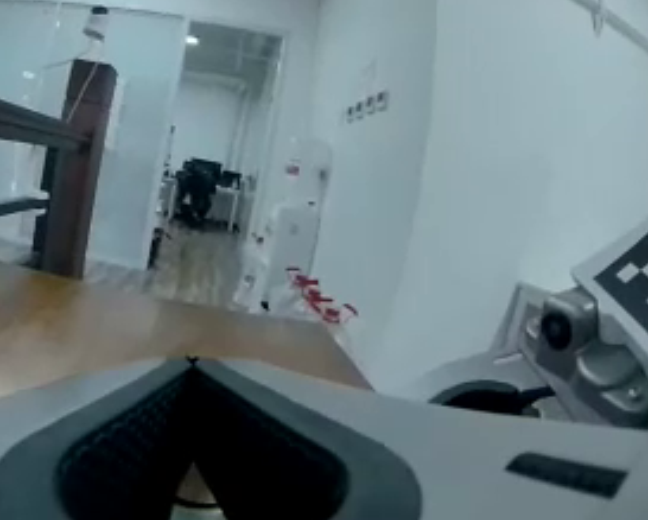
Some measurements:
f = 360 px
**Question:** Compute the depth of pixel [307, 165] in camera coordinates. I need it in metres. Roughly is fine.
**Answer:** 2.4

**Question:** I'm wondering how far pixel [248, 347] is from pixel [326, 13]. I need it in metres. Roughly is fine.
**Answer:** 3.2

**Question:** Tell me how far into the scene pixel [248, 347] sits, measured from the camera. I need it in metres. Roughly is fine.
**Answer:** 0.5

